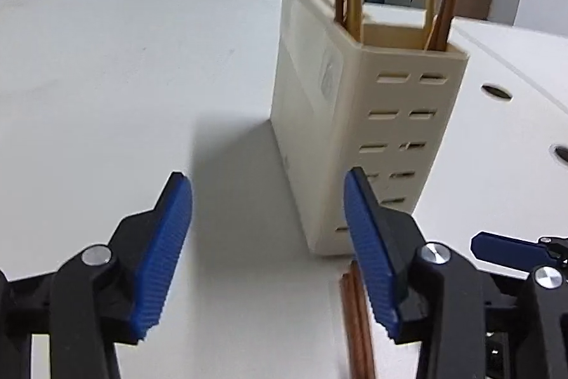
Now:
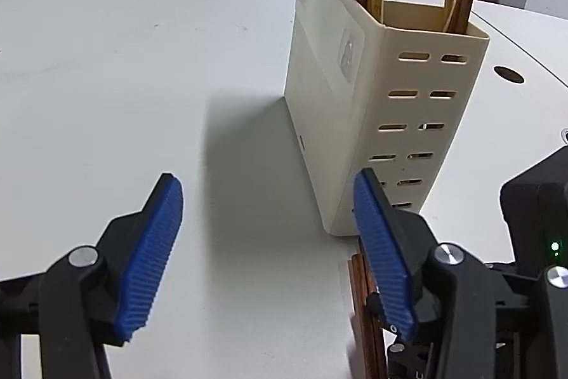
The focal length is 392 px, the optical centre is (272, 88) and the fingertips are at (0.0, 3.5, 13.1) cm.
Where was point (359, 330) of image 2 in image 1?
[349, 348]
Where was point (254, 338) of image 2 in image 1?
[244, 355]
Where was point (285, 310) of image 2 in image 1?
[274, 328]
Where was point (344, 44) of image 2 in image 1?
[324, 65]
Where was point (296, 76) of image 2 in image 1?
[281, 98]
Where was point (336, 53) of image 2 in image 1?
[317, 74]
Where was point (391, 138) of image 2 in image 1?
[373, 157]
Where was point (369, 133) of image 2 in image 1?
[350, 153]
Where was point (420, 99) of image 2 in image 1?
[400, 118]
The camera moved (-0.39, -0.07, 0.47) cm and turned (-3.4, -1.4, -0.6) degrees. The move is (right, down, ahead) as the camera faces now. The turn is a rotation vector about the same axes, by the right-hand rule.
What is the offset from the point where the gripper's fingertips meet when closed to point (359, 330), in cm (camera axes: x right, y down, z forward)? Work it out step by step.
In image 1: (349, 348)
Lens distortion: too large to triangulate
Depth by eye ≈ 19.8 cm
Right of the camera ≈ 5.2 cm
Down from the camera ≈ 14.5 cm
Offset = (right, down, depth) - fingertips = (5.2, 14.5, 19.8) - (0.0, 3.5, 13.1) = (5.2, 11.0, 6.7) cm
Between the fingers? no
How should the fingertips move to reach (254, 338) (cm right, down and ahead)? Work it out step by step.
In image 1: (244, 355)
Lens distortion: too large to triangulate
Depth by eye ≈ 19.2 cm
Right of the camera ≈ -1.0 cm
Down from the camera ≈ 14.4 cm
Offset = (right, down, depth) - fingertips = (-1.0, 14.4, 19.2) - (0.0, 3.5, 13.1) = (-1.0, 10.9, 6.1) cm
Between the fingers? no
